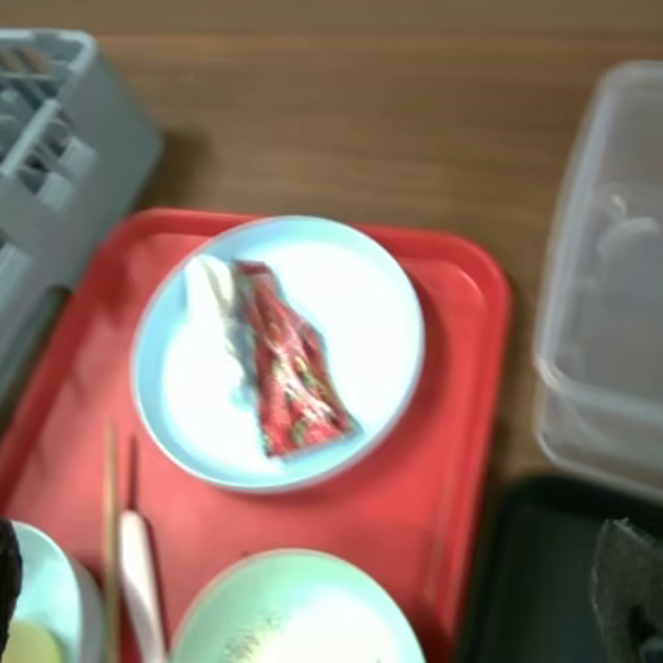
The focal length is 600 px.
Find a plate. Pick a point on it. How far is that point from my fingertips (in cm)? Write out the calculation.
Where the fingertips would meet: pixel (304, 549), depth ≈ 9.5 cm
Plate: pixel (293, 608), depth ≈ 29.4 cm
Forward = object depth − fingertip depth = 29.4 − 9.5 = 19.9 cm
Right of the fingertips ≈ -0.6 cm
Down from the fingertips ≈ 10.3 cm
Distance = √(forward² + right² + down²) = √(19.9² + (-0.6)² + 10.3²) = 22.4 cm
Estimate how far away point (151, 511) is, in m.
0.36
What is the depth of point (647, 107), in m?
0.29
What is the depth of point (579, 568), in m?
0.29
